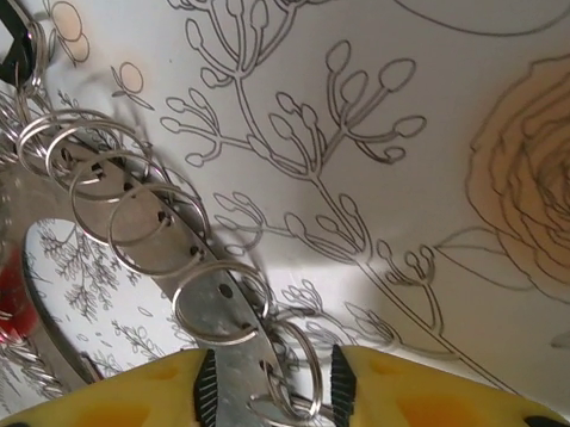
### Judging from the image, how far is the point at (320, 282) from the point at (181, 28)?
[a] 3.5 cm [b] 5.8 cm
b

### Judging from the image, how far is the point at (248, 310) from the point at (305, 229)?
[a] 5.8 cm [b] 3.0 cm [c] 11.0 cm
b

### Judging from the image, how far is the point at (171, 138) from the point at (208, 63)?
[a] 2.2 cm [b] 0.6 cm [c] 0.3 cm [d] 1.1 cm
a

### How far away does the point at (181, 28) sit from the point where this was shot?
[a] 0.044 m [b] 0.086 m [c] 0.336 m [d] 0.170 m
b

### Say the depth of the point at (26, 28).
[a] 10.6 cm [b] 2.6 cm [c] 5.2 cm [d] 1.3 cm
a

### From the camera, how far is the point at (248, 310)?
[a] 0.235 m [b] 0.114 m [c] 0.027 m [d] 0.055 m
b

